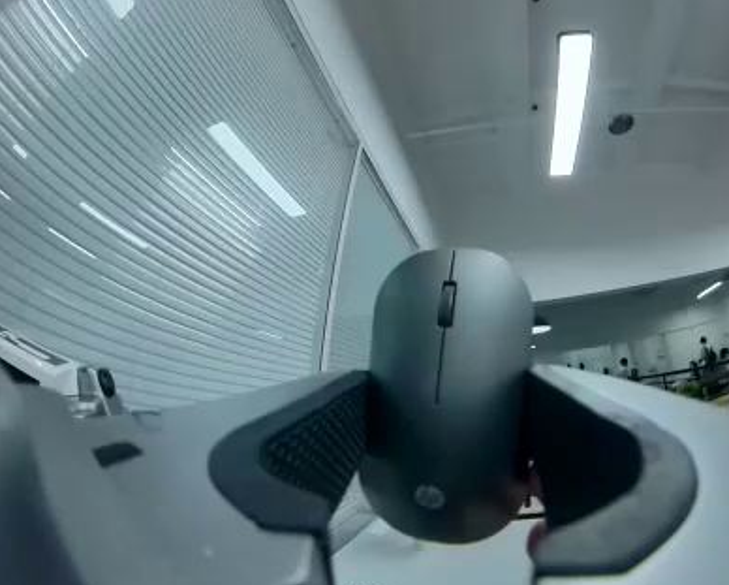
20cm — is the dark grey mouse closer than that to the camera? Answer "absent" if you can't see it.

yes

Give me the range from the camera to the point at column 395, row 192. Tell me briefly.

It's roughly 181.5cm from the lens.

What distance separates the point at column 622, row 283 from the camera? Tell me briefly.

Its depth is about 218.1cm.

